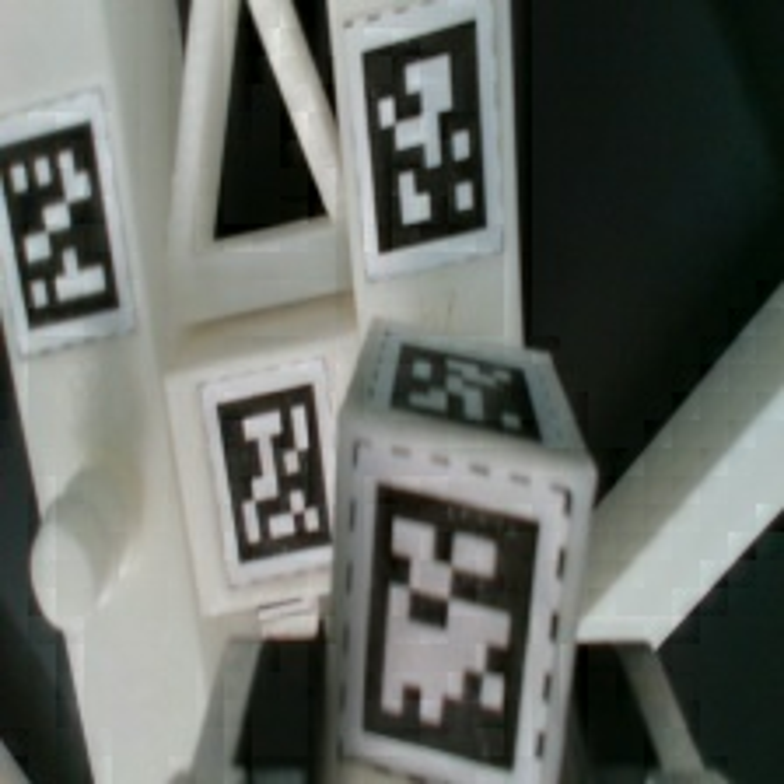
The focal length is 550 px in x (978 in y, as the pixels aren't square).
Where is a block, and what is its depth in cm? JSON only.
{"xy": [425, 103], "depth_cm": 10.0}
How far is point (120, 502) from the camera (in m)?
0.11
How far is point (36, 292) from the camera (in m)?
0.11
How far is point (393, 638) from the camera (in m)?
0.07
